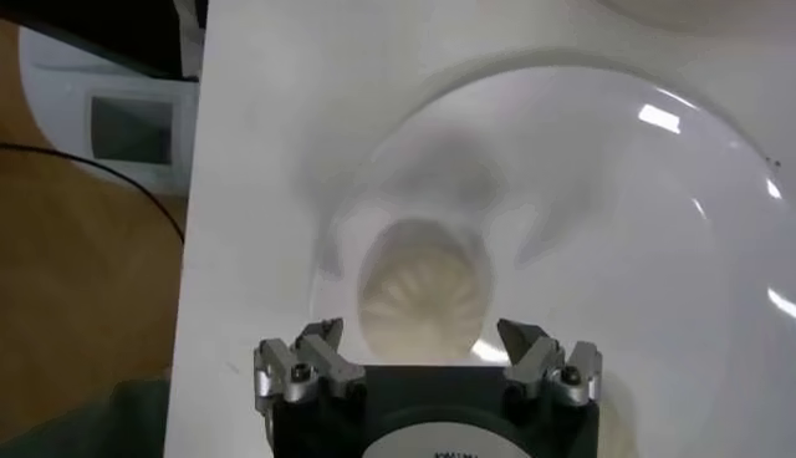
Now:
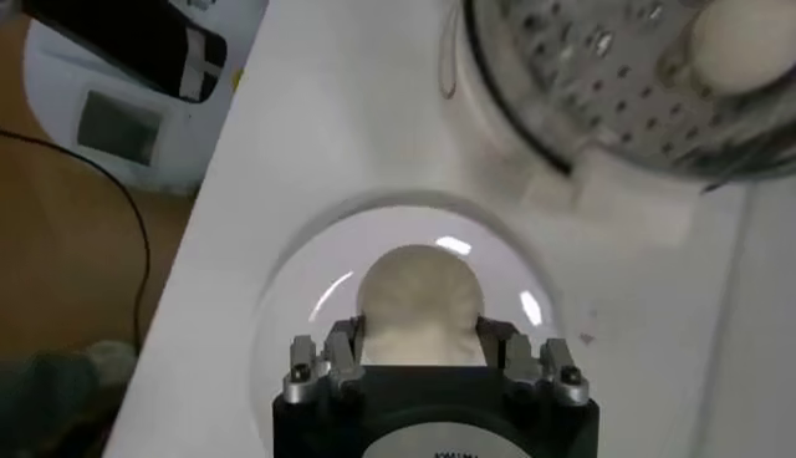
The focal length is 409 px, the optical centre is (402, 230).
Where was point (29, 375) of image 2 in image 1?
[111, 407]
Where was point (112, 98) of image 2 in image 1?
[116, 99]
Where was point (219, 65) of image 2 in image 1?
hidden
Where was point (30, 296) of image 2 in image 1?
[99, 328]
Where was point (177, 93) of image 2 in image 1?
[180, 75]
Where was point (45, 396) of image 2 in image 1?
[131, 426]
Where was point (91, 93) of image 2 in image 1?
[95, 100]
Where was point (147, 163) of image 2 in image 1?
[169, 162]
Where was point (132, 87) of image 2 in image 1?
[133, 81]
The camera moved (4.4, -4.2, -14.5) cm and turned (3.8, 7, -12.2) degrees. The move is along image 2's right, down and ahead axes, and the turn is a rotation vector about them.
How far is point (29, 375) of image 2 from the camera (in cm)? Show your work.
Match in image 1: (111, 407)
Lens distortion: small
Corrected for the turn = (111, 407) rotated by (-3.8, -7, 12.2) degrees = (-22, 380)
Shift in x = -22 - 29 = -51 px
Pixels from centre = -22 - 402 = -424 px
Depth = (focal length * move right - pixels from centre * move ahead) / shift = (409 * 4.4 - (-424) * (-14.5)) / (-51) = (1799.6 - 6148) / (-51) = -4348.4 / (-51) = 85.3 cm
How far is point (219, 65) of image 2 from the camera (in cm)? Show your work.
Match in image 1: hidden, so can't triangulate
Estimated depth ~ 92.7 cm
